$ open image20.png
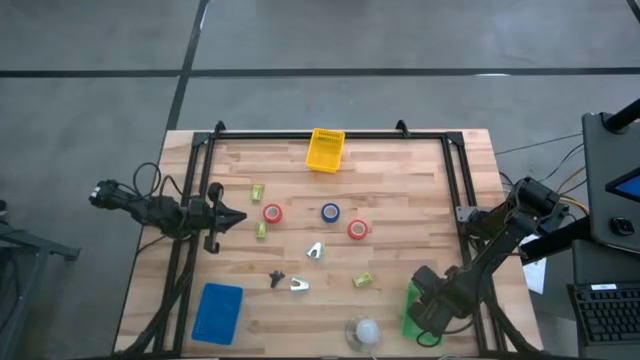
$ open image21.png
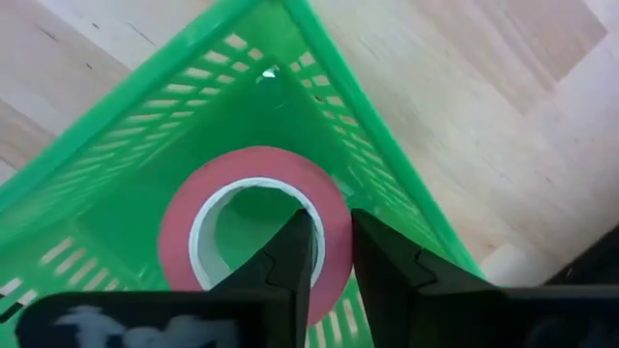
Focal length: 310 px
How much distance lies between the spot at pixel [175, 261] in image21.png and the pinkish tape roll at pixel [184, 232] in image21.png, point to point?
0.4 in.
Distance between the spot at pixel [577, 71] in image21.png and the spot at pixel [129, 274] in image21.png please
9.4 in.
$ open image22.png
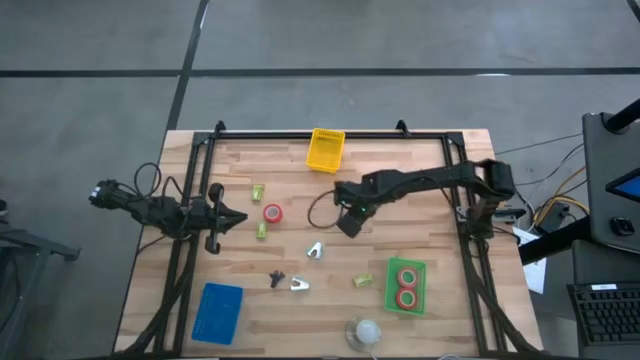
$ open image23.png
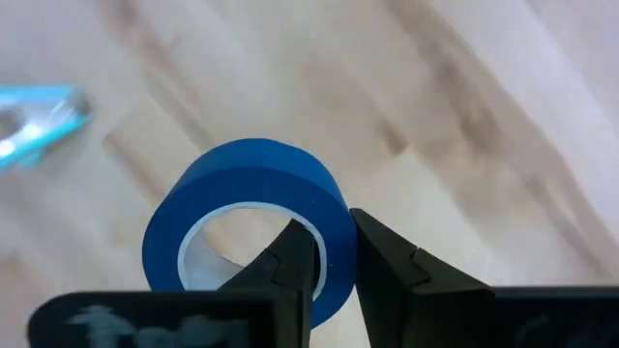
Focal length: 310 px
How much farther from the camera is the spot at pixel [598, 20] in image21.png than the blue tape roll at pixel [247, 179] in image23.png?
2.2 in.
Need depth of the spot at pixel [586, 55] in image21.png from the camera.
5.5 in.
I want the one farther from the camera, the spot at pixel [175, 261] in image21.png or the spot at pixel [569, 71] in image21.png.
The spot at pixel [569, 71] in image21.png.
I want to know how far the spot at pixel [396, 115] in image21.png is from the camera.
5.5 in.
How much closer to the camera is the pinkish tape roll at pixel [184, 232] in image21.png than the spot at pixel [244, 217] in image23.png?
3.3 in.
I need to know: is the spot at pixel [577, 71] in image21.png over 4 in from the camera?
Yes.
